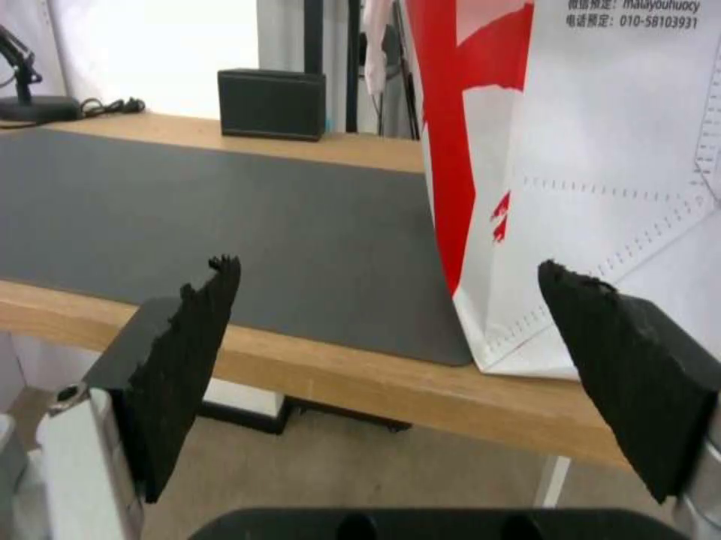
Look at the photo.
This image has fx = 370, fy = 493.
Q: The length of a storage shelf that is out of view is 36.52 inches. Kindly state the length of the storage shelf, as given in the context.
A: The stated length of the storage shelf is 36.52 inches.
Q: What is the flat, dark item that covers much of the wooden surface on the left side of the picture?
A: It is a dark grey mat.
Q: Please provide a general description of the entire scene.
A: The photo shows a wooden desk partly covered by a dark grey mat, with a small black box and a black stand toward the back. A large white and red item with printed text stands on the right side of the desk. Two dark gripper fingers extend into view from the lower left and lower right, and the floor is visible below the desk.
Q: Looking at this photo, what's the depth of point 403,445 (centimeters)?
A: 127.0
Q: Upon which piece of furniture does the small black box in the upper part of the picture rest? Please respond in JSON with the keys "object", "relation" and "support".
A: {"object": "small black box", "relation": "on", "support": "wooden desk"}
